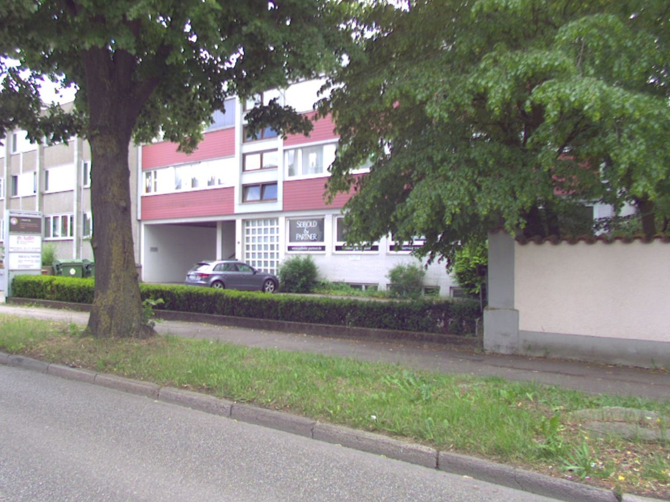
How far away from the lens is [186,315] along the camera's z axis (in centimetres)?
1314

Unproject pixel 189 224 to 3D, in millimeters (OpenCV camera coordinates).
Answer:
(-8207, -1451, 30984)

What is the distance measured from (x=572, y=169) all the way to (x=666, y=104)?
5.49 ft

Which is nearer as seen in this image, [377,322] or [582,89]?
[582,89]

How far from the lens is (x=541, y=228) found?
10763mm

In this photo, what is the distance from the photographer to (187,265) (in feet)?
117

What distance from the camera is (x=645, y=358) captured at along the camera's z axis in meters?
8.32

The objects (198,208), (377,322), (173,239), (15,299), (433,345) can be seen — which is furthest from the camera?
(173,239)

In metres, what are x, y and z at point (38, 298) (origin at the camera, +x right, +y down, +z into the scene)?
(-9.67, 1.53, 17.23)

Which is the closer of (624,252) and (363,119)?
(624,252)

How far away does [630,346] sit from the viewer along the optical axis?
8.39 metres

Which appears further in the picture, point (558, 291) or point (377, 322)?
point (377, 322)

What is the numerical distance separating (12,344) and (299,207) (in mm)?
18369

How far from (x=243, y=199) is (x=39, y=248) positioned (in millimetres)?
11401

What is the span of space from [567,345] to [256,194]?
22323mm

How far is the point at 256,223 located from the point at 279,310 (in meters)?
16.6

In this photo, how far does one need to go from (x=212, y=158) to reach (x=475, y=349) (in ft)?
73.7

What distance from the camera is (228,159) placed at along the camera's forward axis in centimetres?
2884

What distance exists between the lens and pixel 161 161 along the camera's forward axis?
31.5 m

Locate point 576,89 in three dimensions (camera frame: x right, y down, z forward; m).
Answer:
(2.57, -1.70, 6.56)

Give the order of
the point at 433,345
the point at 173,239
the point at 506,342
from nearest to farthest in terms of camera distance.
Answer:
the point at 506,342 → the point at 433,345 → the point at 173,239

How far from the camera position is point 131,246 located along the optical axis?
8.72 m

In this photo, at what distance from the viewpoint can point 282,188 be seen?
26751 millimetres
